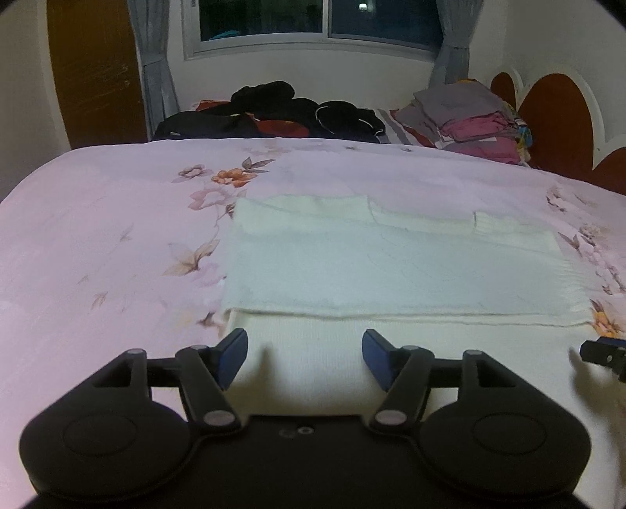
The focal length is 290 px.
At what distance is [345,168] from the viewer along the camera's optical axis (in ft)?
1.235

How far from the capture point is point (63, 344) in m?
0.179

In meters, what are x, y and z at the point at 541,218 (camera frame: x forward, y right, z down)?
(0.336, 0.369, -0.072)

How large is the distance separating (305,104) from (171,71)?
1.047 m

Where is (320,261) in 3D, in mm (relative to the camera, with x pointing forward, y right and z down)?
(254, 13, -3)

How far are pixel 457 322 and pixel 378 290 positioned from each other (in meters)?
0.071

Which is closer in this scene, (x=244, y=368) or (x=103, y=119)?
(x=244, y=368)

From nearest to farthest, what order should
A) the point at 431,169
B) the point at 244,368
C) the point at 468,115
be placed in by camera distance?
the point at 244,368, the point at 431,169, the point at 468,115

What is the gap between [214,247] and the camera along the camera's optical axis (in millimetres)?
268

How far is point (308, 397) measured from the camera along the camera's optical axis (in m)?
0.170

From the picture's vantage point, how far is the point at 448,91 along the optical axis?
1.270m

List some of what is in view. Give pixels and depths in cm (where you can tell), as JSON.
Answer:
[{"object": "pink floral bedspread", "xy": [109, 243], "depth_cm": 27.0}, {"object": "window", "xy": [313, 19]}, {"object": "wooden door", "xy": [93, 70], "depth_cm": 126.9}, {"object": "red headboard", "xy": [555, 125]}, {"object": "cream knitted garment", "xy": [391, 269], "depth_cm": 24.8}]

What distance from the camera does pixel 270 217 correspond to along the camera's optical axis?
29.5 cm

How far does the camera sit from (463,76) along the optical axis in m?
1.374

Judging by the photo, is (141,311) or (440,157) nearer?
(141,311)

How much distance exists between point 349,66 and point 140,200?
169.0 centimetres

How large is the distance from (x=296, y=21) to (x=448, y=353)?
6.312 ft

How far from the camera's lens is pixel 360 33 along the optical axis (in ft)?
4.421
